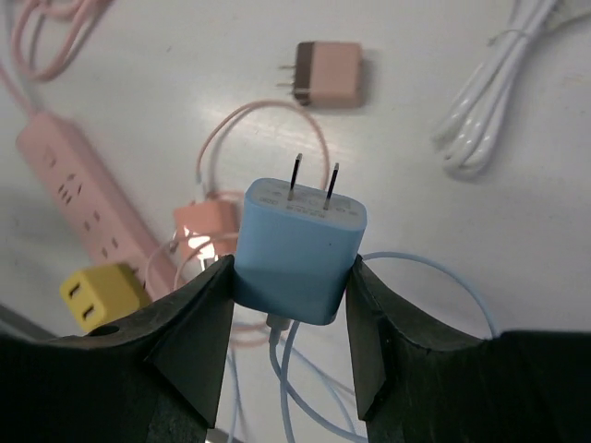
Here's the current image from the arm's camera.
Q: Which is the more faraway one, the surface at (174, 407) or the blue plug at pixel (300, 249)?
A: blue plug at pixel (300, 249)
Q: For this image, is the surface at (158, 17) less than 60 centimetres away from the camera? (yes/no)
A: yes
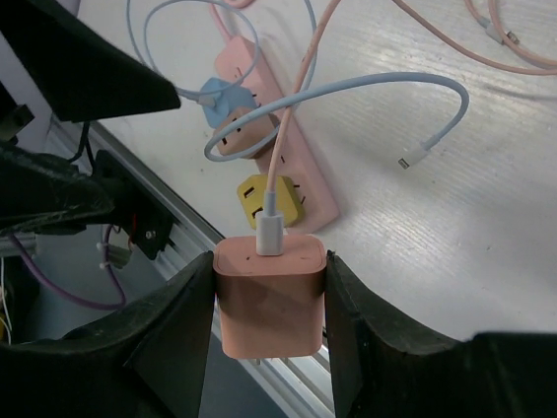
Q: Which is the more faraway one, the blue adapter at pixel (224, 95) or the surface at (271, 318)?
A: blue adapter at pixel (224, 95)
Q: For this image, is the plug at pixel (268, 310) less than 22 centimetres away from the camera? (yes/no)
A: yes
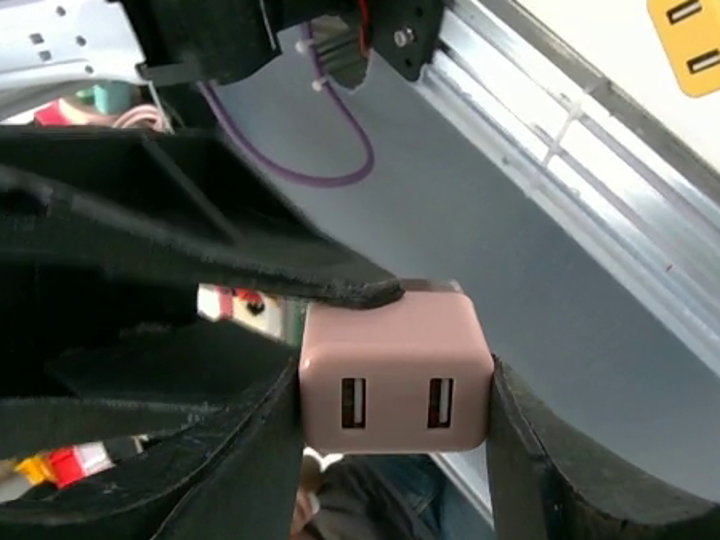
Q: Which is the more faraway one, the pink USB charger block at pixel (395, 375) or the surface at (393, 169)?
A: surface at (393, 169)
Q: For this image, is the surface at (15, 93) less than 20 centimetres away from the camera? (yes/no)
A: no
